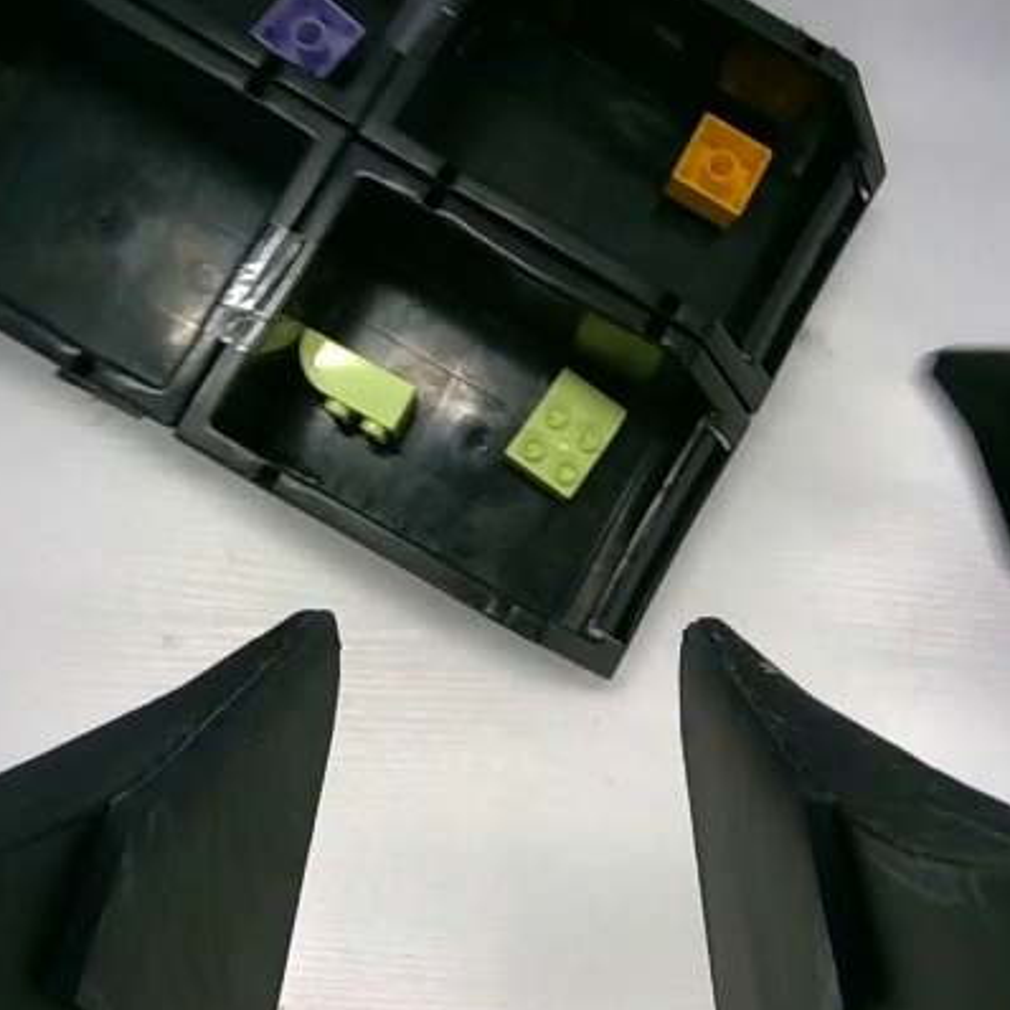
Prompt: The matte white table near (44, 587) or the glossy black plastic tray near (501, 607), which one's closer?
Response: glossy black plastic tray

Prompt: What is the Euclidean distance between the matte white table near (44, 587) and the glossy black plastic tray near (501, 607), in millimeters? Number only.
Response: 194

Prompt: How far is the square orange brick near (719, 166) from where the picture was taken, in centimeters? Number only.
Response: 41.4

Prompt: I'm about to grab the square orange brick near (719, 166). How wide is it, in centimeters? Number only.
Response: 3.3

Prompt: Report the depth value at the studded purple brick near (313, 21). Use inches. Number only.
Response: 15.4

